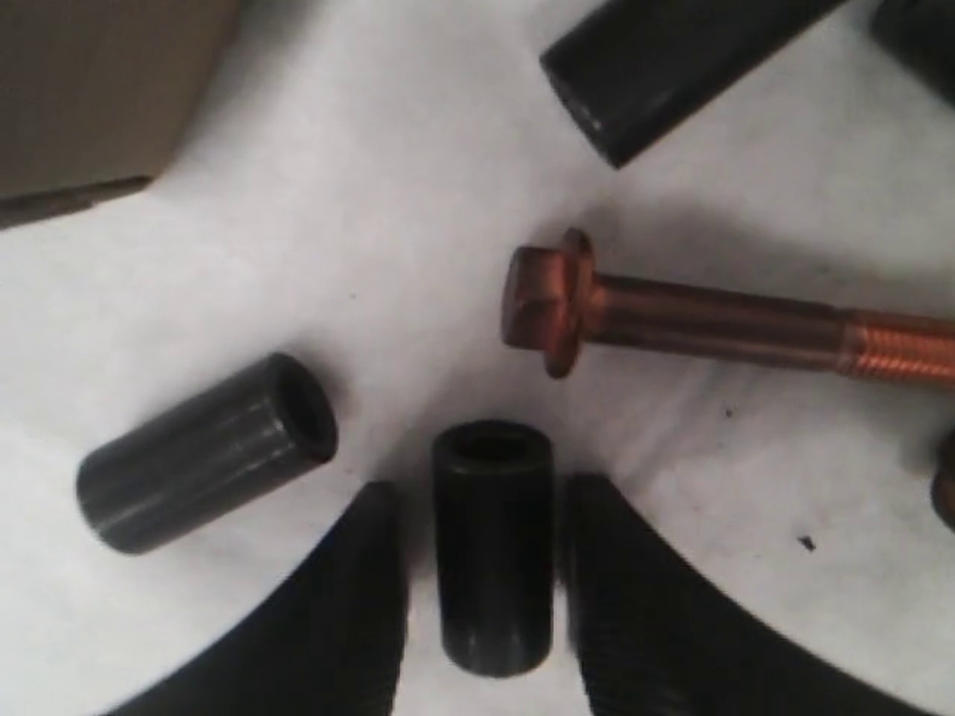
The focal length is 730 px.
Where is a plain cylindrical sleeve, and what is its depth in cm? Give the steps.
Pixel: (493, 545)
Edge pixels: (493, 421), (493, 676)
Apparent size = 676 - 421 = 255 px
Real size ~ 3.7 cm
Depth = focal length * real size / apparent size = 730 * 3.7 / 255 = 10.6 cm
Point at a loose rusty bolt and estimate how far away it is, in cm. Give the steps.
Pixel: (702, 319)
Edge pixels: (503, 301), (879, 312)
Apparent size = sqrt((879 - 503)**2 + (312 - 301)**2) = 376 px
Real size ~ 5.4 cm
Depth = focal length * real size / apparent size = 730 * 5.4 / 376 = 10.5 cm
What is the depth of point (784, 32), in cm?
8.9
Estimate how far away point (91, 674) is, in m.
0.137
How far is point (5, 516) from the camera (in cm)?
12.8
